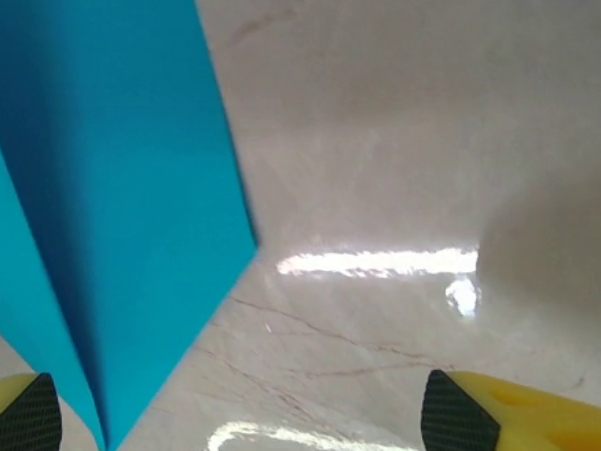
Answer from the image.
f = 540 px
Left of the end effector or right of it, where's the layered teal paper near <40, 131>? The layered teal paper near <40, 131>? left.
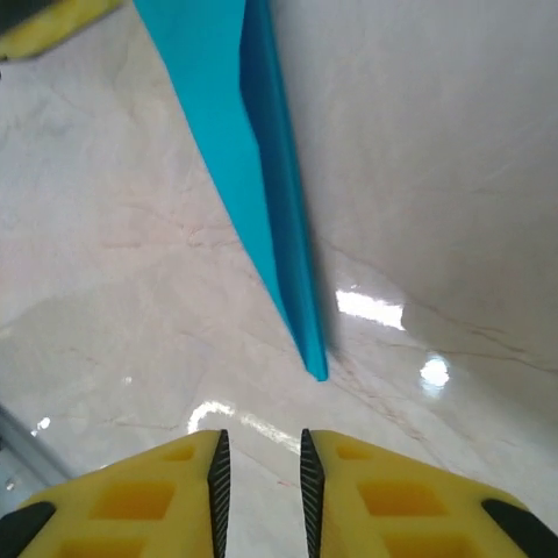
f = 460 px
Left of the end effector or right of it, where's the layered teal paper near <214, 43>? The layered teal paper near <214, 43>? left.
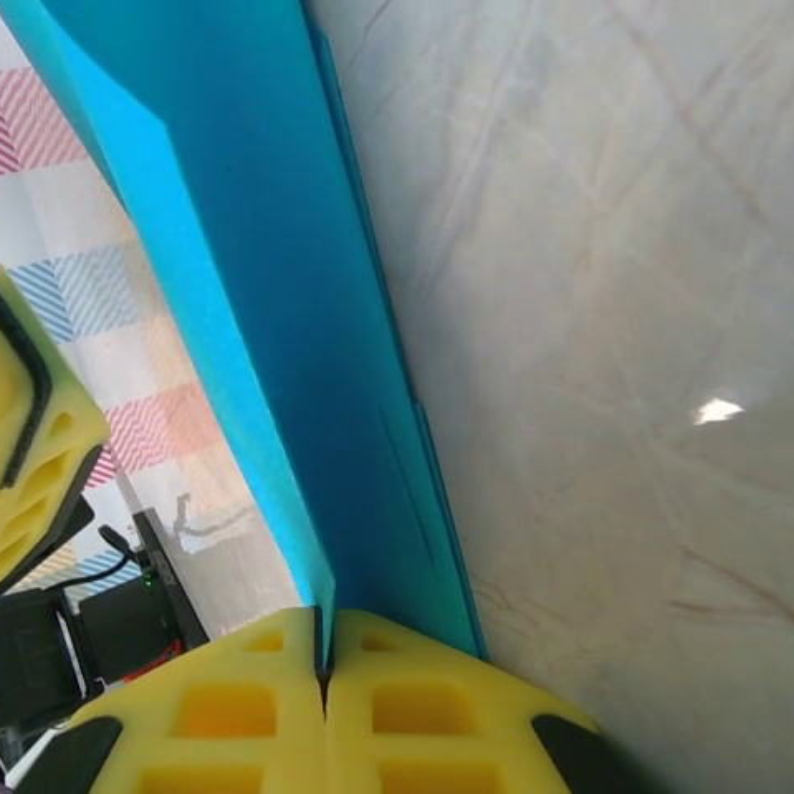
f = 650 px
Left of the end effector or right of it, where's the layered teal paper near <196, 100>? The layered teal paper near <196, 100>? left.
